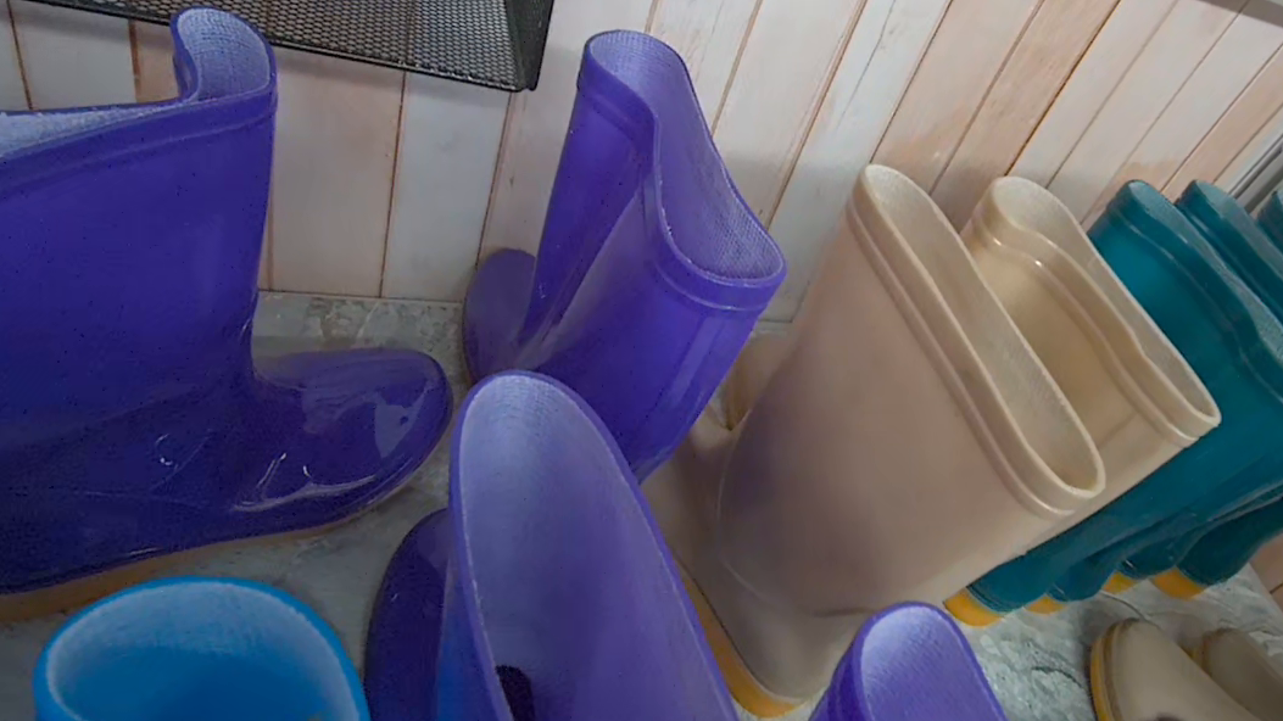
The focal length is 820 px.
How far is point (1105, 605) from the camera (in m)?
0.623
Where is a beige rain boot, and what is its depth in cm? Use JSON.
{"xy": [1120, 372], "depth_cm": 36.4}
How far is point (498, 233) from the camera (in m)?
0.586
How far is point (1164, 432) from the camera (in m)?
0.351
